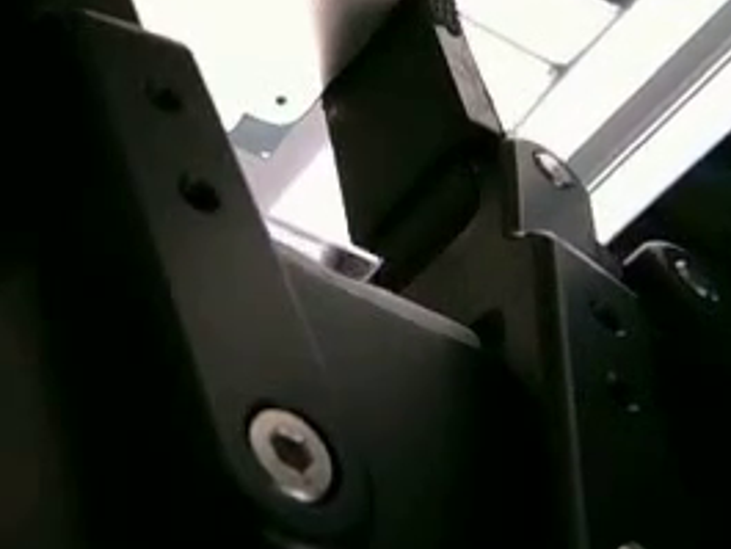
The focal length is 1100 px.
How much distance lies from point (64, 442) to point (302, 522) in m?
0.017

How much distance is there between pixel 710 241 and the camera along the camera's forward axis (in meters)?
1.391

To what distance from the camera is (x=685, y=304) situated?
0.125 m

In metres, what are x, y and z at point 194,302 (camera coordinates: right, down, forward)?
(-0.012, 0.002, 0.074)

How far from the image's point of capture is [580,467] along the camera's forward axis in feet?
0.291

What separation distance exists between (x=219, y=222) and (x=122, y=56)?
0.060 ft

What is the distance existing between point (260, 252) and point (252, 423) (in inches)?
0.68

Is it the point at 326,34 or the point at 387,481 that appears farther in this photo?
the point at 326,34

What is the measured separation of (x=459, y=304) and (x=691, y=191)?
1.261 meters

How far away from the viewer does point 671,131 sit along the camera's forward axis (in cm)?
21.8

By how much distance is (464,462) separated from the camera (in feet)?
0.302

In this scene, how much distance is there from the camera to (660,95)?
21.4cm

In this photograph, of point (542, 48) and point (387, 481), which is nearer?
point (387, 481)

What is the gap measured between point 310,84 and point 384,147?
17 mm

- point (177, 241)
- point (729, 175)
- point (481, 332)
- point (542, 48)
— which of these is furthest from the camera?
point (729, 175)

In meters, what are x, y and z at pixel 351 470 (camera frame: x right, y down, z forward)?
(-0.001, 0.012, 0.073)

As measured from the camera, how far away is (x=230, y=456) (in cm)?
6.6

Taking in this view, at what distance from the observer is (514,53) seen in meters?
0.203

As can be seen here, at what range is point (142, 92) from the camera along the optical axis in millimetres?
87

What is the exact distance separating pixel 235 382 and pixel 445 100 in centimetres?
7.9

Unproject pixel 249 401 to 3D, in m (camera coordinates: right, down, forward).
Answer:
(-0.007, 0.008, 0.070)

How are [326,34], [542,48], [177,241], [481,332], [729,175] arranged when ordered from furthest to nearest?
[729,175] > [542,48] > [326,34] > [481,332] > [177,241]
